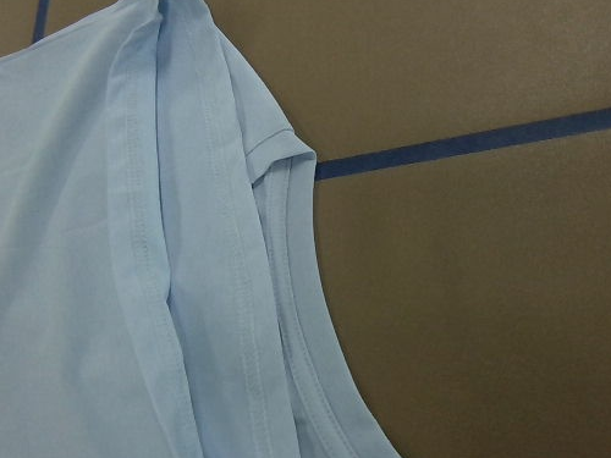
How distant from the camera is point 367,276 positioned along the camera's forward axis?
0.876ft

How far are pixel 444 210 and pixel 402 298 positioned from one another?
0.046 metres

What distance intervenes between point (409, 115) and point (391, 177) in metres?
0.035

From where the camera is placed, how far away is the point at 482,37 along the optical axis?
0.936 ft

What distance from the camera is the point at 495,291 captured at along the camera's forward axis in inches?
9.64

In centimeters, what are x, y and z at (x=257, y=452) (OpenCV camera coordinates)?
(-2.2, 10.1, 25.7)

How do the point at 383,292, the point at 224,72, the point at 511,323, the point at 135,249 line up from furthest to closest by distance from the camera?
the point at 224,72, the point at 135,249, the point at 383,292, the point at 511,323

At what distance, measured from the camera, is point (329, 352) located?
0.262m

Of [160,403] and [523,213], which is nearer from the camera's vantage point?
[523,213]

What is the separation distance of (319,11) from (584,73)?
150mm

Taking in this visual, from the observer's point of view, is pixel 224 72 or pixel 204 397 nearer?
pixel 204 397

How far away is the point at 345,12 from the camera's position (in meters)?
0.321

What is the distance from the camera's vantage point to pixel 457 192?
264 mm

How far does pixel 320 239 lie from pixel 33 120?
0.231m

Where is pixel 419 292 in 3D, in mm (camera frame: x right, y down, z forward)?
(52, 29, 256)

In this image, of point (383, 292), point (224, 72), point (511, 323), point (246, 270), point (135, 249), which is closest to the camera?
point (511, 323)

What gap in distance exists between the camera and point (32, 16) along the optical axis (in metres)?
0.423

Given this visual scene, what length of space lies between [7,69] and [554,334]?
0.397 metres

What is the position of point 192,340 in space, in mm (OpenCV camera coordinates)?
(-57, 56, 288)

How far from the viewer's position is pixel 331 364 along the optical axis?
26.0 centimetres

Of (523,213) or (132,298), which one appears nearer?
(523,213)

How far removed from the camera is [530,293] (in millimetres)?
239

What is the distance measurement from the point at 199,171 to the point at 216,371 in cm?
11.1
